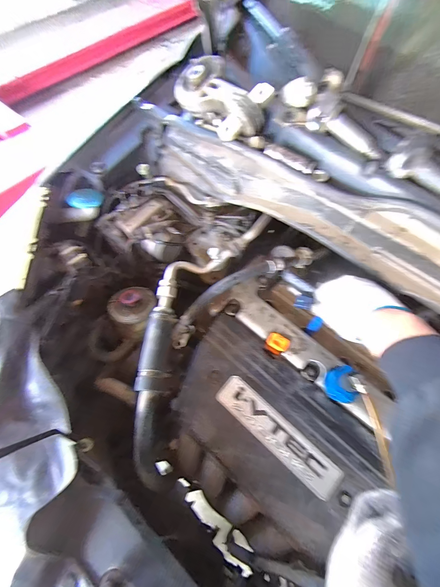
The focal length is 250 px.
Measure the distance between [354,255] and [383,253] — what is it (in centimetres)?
4.1

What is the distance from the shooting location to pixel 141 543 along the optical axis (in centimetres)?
31.0

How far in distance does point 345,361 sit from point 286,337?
0.144 metres

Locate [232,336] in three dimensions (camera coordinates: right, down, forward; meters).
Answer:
(0.025, 0.083, 0.484)

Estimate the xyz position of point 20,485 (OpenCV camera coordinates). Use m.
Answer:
(-0.264, 0.255, 0.333)

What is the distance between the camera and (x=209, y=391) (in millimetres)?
446

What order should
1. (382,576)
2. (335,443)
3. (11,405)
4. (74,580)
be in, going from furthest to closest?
1. (335,443)
2. (11,405)
3. (74,580)
4. (382,576)

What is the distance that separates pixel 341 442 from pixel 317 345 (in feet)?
0.522

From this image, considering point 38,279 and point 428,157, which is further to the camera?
point 38,279

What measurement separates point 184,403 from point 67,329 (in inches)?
9.84

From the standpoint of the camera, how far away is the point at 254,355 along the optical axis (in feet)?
1.549

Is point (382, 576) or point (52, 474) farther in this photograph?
point (52, 474)

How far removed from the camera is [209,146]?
0.451m

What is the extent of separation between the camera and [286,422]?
0.423m

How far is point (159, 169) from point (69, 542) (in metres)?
0.622

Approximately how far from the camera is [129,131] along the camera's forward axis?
560 millimetres

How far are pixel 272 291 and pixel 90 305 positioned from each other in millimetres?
389

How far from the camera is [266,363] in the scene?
0.465 metres

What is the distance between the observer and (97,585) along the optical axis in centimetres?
28.7

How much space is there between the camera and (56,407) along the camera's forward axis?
14.28 inches

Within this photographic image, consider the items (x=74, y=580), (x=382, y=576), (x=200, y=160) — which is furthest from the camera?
(x=200, y=160)

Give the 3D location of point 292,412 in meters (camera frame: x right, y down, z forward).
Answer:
(0.123, 0.203, 0.428)

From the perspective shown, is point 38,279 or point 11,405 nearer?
point 11,405
